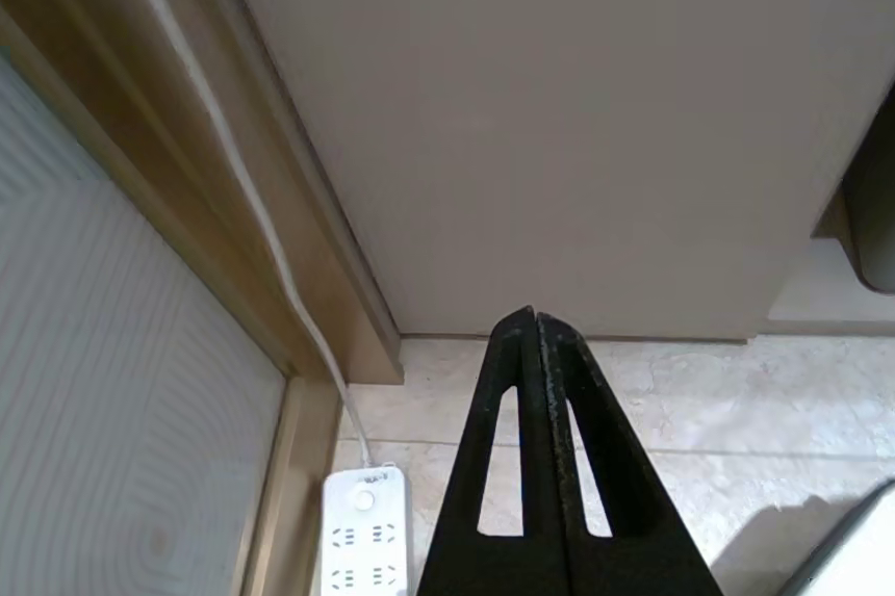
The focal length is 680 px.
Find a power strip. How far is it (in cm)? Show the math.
Position in the image: (367, 495)
Edge pixels: (320, 567), (409, 568)
Size in the image = √((409 − 320)² + (568 − 567)²) = 89 px
Real size ≈ 9.5 cm
Depth = focal length × real size / size in the image = 680 × 9.5 / 89 = 72.6 cm
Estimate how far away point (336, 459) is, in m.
0.792
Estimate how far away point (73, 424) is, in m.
0.403
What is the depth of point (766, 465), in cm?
70.9
